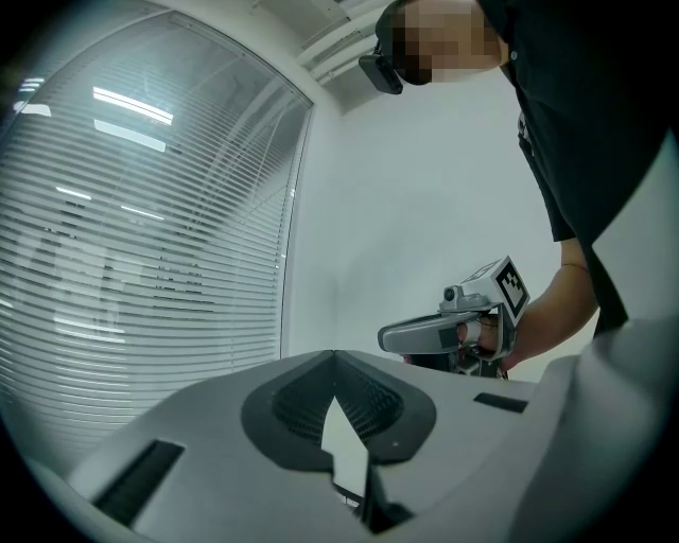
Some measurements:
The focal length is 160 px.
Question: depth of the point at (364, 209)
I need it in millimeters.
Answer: 727mm

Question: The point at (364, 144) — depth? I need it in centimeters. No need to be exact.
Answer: 79cm

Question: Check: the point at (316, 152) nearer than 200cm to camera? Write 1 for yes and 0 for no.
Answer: 1

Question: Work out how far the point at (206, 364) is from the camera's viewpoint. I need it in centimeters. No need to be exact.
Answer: 32cm

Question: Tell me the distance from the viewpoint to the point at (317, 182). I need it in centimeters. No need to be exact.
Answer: 71cm

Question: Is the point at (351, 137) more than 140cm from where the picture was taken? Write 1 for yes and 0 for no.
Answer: 0

